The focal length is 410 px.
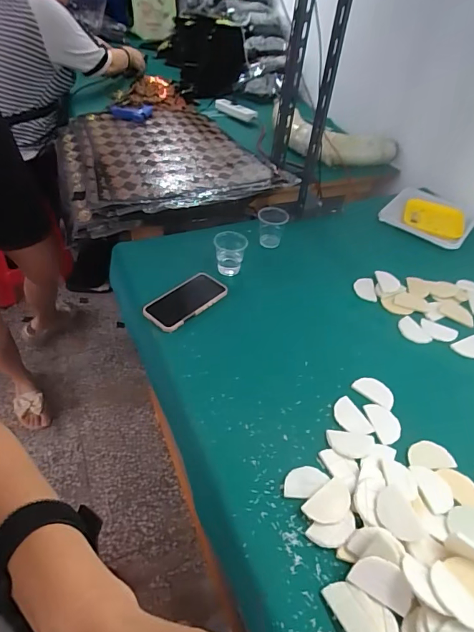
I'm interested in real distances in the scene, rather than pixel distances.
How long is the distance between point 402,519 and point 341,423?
0.158 meters

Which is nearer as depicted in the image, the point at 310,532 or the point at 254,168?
the point at 310,532

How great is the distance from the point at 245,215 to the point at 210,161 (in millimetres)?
226

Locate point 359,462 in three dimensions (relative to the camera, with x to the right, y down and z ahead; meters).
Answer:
(0.173, 0.208, 0.583)

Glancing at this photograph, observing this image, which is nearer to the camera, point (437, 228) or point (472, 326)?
point (472, 326)

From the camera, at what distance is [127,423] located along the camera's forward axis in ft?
4.626

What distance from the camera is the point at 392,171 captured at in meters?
1.321

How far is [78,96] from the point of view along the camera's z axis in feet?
4.987

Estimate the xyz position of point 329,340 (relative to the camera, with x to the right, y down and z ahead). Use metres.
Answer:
(0.169, 0.045, 0.759)

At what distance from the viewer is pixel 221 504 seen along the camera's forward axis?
0.533 meters

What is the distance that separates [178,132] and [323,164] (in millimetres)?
453

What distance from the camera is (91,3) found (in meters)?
2.161

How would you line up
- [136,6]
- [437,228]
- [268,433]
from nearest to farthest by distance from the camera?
[268,433] → [437,228] → [136,6]

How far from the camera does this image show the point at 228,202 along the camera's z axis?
1010 millimetres

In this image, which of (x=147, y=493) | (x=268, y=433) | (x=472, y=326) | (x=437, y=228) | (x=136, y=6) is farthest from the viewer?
(x=136, y=6)

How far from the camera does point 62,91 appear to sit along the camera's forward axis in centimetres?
141.1

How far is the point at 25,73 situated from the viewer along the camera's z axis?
1.372 metres

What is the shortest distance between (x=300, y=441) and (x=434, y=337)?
0.357 m

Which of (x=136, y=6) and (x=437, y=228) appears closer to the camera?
(x=437, y=228)

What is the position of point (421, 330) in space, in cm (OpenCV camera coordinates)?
(35.2, 2.8, 78.9)

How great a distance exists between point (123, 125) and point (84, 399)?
921 mm

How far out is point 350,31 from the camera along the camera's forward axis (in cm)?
146.7

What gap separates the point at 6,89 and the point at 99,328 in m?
0.898
